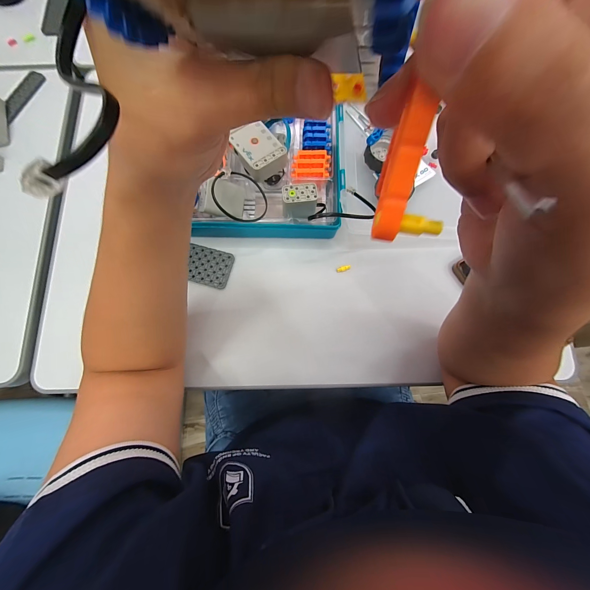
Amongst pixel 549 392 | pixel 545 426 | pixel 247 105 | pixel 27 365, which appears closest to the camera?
pixel 247 105

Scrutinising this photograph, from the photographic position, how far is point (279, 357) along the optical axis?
331 mm

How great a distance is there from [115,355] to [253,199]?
256mm

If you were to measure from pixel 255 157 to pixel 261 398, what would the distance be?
0.38 m

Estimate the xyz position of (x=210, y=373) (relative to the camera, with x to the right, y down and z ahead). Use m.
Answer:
(-0.106, 0.099, 0.317)

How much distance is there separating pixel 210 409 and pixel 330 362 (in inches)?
11.72

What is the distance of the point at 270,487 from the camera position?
0.20 m

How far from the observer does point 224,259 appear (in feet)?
1.13

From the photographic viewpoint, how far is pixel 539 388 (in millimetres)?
219

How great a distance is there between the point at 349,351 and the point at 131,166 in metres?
0.29

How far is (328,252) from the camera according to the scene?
35.2cm

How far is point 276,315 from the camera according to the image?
13.43 inches

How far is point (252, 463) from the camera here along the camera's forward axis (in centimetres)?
23.3

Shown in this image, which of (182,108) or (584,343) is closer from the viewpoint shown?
(182,108)

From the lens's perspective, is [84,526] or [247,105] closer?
[247,105]

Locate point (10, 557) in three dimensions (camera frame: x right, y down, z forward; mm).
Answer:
(-143, 132, 126)

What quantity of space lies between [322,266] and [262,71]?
269 mm

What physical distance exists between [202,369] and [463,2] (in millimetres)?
341

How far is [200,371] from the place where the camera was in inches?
12.38

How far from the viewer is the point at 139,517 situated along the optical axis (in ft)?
0.47

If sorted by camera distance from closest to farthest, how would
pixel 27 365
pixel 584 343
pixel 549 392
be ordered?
pixel 549 392, pixel 27 365, pixel 584 343

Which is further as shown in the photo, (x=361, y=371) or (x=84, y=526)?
(x=361, y=371)

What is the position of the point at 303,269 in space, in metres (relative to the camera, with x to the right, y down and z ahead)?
(0.011, -0.036, 0.348)
